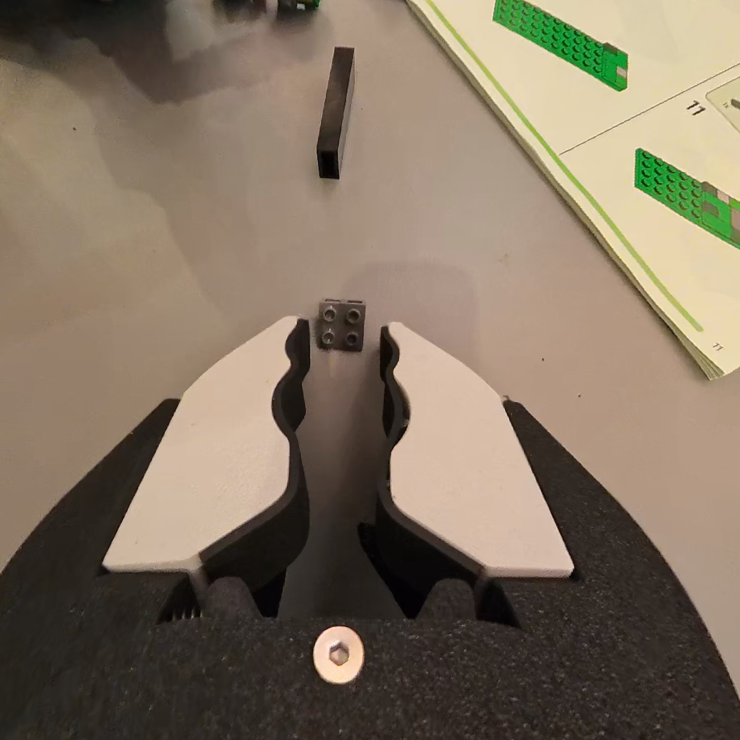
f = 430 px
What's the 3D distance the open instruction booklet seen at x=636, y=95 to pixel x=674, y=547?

Just about 16.9 cm.

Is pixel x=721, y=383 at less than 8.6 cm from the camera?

No.

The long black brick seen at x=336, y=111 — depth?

I'd estimate 15.6 cm.

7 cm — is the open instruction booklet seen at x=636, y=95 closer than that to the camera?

No.

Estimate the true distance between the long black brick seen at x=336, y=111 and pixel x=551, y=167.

That's roughly 8.4 cm.

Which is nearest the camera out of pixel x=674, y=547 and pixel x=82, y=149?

The nearer one is pixel x=674, y=547.

